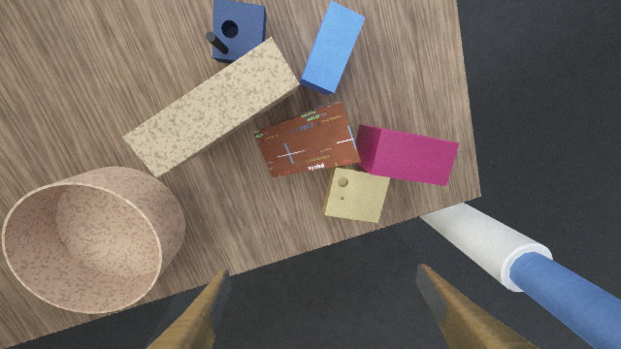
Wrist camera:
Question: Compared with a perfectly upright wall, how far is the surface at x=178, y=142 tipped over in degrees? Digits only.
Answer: 90

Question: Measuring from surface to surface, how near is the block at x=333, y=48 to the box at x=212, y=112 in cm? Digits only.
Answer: 1

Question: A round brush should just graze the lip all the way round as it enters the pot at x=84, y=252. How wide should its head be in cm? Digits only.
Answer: 16

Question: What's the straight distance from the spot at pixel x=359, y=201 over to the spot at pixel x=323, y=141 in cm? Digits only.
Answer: 11

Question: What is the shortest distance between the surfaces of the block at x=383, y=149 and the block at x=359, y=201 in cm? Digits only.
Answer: 1

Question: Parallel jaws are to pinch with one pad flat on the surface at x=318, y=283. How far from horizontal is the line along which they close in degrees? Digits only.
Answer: 0

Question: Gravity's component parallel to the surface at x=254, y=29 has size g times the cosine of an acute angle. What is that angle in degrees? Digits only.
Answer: 90

